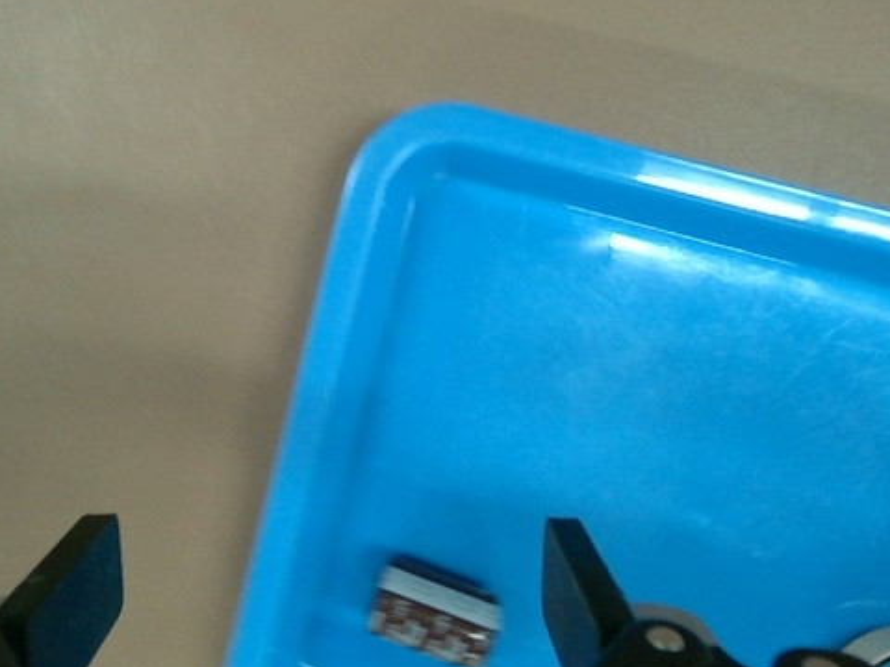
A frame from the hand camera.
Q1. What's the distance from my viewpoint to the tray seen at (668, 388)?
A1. 28.1 centimeters

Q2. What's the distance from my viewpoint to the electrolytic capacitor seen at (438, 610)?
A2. 26.7 centimeters

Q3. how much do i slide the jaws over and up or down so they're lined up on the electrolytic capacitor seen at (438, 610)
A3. 3.3 centimeters to the right and 6.8 centimeters down

